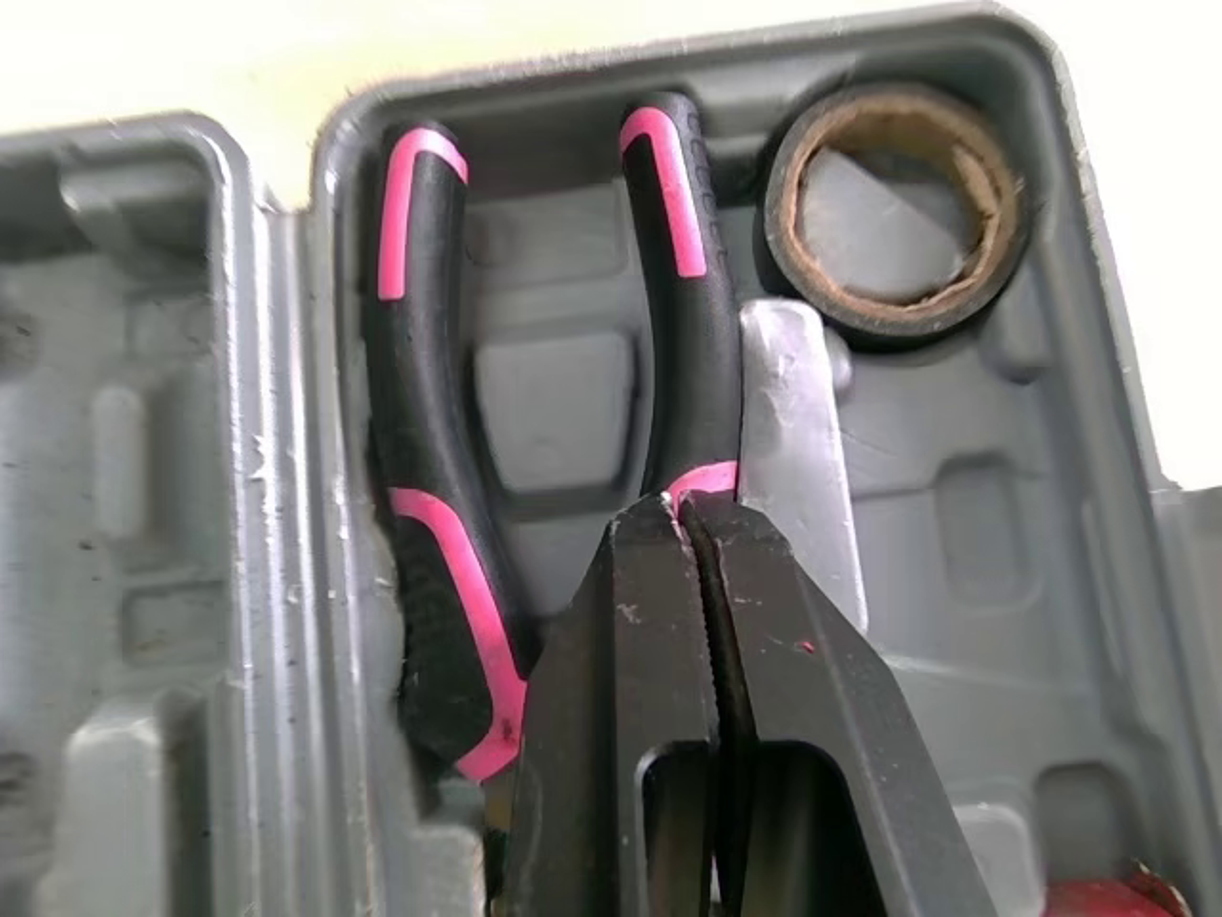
**Question:** Does the dark tape roll span less than 2 inches in width? True or false?
**Answer:** true

**Question:** Looking through the camera, how would the pliers near x=472, y=640 have to move, left/right, up/down and forward/back, to end up at the dark tape roll near x=919, y=123? Answer in inches. Use signs: + is right and up and forward.
**Answer:** (2.6, 2.9, 0.6)

